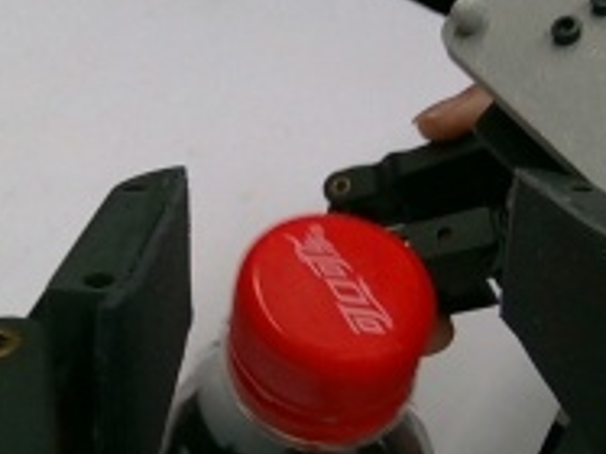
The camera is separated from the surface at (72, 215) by 34.7 centimeters.
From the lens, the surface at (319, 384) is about 9.8 centimeters away.
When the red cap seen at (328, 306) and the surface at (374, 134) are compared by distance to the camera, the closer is the red cap seen at (328, 306).
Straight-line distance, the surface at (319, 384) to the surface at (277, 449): 2.5 centimeters.
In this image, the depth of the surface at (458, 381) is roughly 32.5 centimeters.
